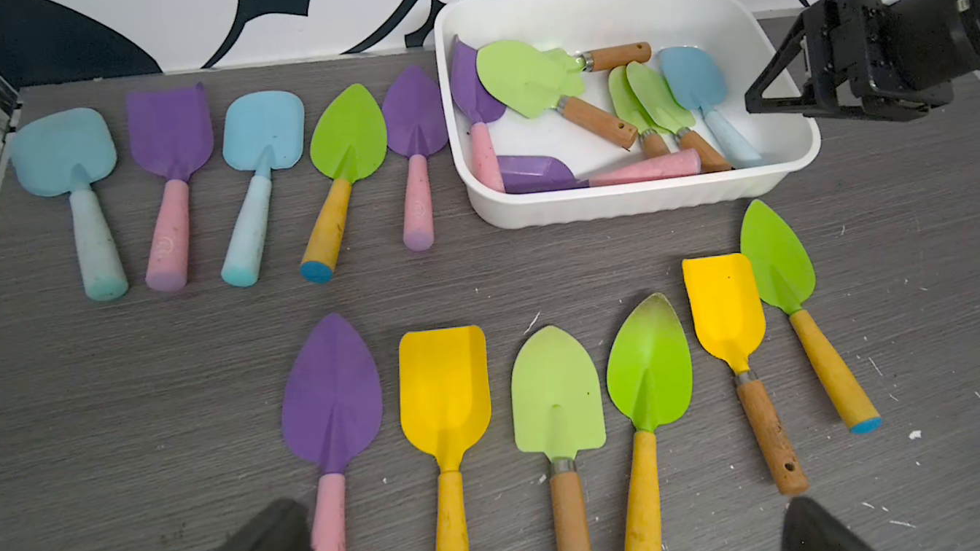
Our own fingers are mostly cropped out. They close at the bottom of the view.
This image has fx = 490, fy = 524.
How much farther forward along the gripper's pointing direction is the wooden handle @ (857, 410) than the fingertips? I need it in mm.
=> 225 mm
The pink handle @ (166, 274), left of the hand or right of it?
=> left
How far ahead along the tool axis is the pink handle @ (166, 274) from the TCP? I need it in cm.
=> 26.9 cm
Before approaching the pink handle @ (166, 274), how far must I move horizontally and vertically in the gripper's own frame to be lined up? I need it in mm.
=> left 284 mm; down 96 mm
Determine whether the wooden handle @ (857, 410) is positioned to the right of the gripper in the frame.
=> yes
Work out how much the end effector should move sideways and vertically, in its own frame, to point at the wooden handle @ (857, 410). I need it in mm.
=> right 252 mm; down 186 mm
